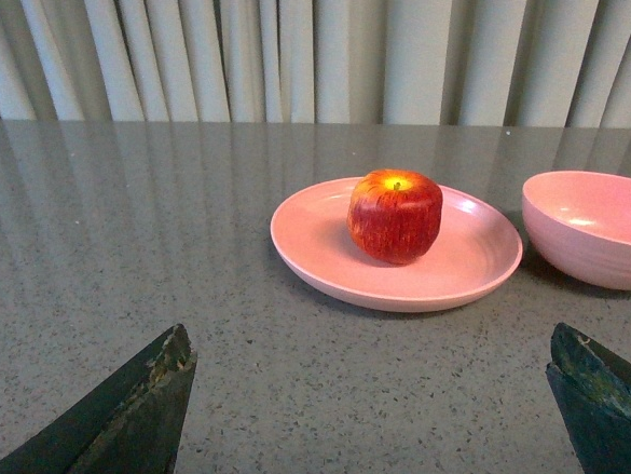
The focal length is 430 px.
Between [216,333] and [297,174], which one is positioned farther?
[297,174]

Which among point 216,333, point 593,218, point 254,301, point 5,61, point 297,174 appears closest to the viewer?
point 216,333

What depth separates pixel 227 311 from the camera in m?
0.292

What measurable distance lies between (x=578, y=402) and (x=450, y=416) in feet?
0.479

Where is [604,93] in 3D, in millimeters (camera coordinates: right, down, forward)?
(467, -232, 680)

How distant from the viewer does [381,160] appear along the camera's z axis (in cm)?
57.1

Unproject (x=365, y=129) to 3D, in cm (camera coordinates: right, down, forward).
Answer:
(8.0, -17.4, 69.6)

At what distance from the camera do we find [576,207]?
37.3 centimetres

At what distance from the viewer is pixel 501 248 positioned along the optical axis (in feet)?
1.096

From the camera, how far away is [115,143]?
0.620 metres

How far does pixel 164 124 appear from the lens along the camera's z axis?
70.6 cm

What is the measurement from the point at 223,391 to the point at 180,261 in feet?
0.467

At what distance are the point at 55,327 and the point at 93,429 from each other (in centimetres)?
25.0

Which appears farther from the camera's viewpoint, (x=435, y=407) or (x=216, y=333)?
(x=216, y=333)

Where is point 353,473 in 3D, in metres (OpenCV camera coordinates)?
(0.017, 0.107, 0.193)

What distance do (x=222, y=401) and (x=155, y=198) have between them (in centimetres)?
28.8

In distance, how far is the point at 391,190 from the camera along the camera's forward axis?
0.304 m

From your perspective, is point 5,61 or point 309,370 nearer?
point 309,370

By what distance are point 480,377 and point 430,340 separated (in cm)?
3.7

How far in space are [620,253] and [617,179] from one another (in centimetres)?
13.2

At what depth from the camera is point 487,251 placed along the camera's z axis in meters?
0.344

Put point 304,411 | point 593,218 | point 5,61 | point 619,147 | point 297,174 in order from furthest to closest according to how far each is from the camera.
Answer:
point 5,61 → point 619,147 → point 297,174 → point 593,218 → point 304,411

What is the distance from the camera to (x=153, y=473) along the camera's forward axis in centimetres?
8.3
